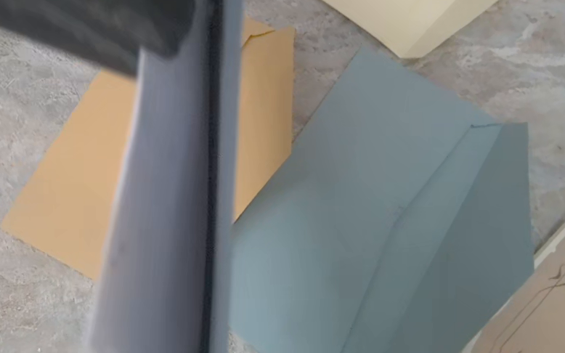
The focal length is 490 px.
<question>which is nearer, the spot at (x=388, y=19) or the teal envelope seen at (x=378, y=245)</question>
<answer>teal envelope seen at (x=378, y=245)</answer>
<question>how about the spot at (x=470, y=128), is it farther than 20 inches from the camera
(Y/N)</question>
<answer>N</answer>
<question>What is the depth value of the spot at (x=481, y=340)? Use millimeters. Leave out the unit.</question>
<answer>320</answer>
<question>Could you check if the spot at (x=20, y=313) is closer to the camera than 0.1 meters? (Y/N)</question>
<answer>N</answer>
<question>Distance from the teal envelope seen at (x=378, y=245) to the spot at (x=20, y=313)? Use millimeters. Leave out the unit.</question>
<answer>228</answer>
